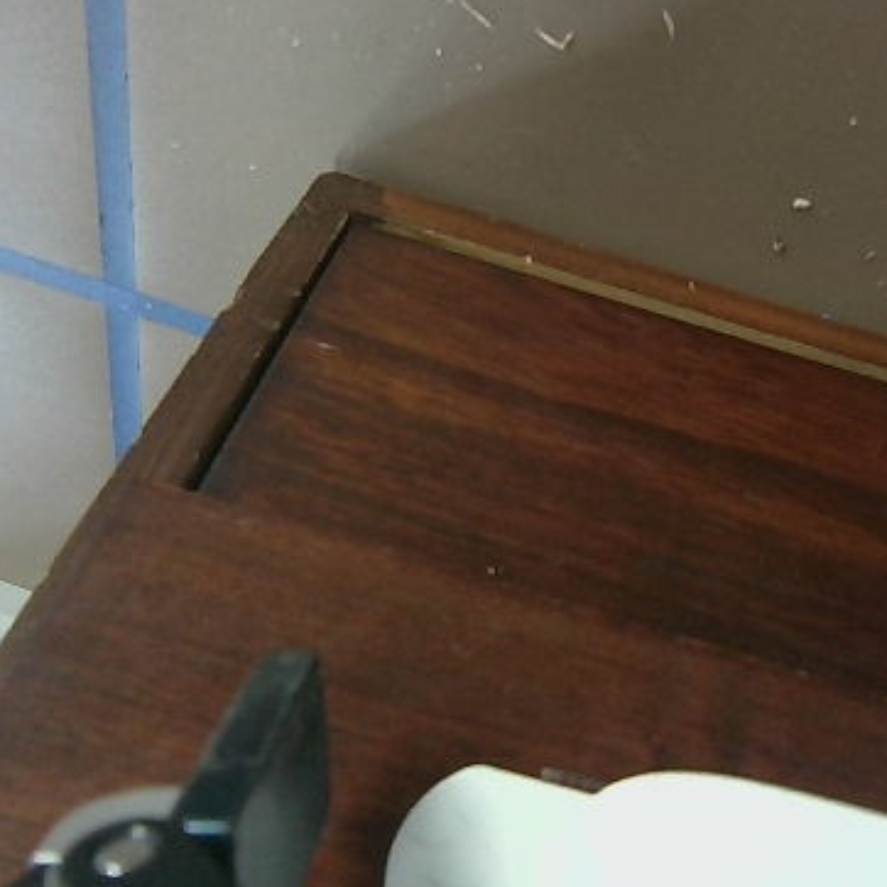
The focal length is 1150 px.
Q: Determine whether the gripper is lined up with the white bar handle at (760, 871) to a tolerance of 2.3 cm. Yes or no?
A: no
Q: What is the depth gap between the gripper fingertips and the white bar handle at (760, 871), along the approach direction only? A rough figure will do. Tell me briefly.
A: Roughly 1 cm.
